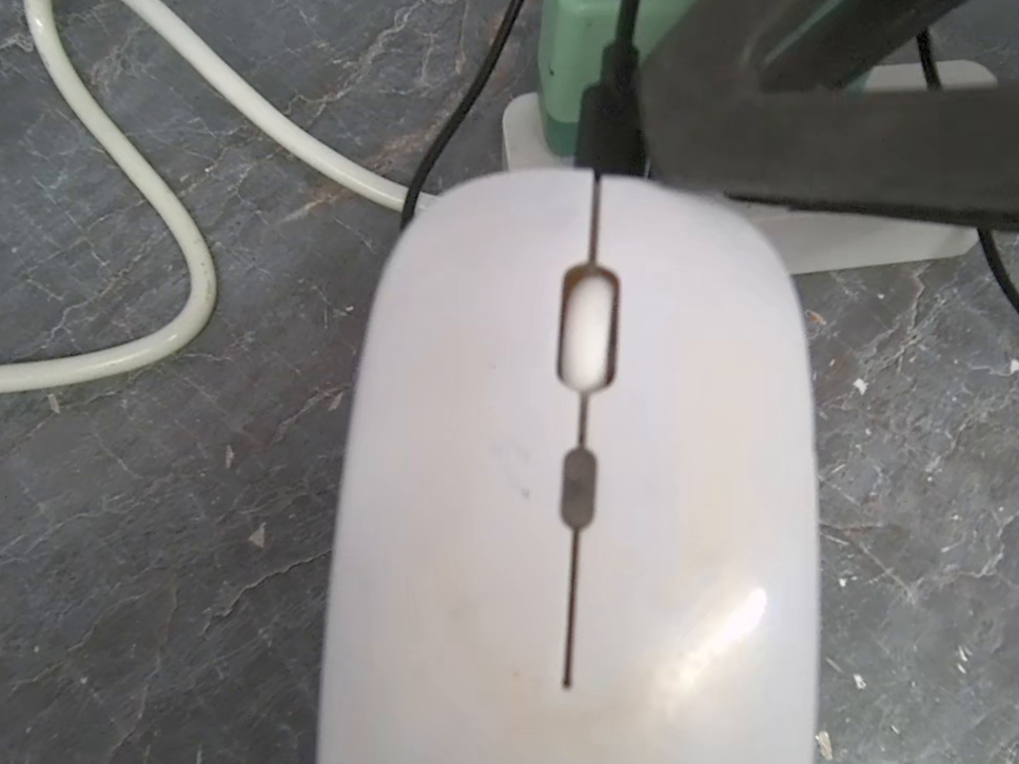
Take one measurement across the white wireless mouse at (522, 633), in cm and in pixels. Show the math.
Physical size: about 5.7 cm
Edge pixels: (327, 627), (816, 644)
Size in the image = sqrt((816 - 327)^2 + (644 - 627)^2) = 489 px
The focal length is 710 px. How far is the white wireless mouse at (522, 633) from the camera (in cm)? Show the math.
Depth = focal length * physical size / size in the image = 710 * 5.7 / 489 = 8.3 cm
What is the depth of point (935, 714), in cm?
19.2
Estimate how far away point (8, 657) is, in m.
0.183
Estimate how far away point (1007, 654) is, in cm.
19.8
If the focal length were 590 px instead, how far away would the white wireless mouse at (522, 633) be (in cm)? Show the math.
Depth = focal length * physical size / size in the image = 590 * 5.7 / 489 = 6.9 cm
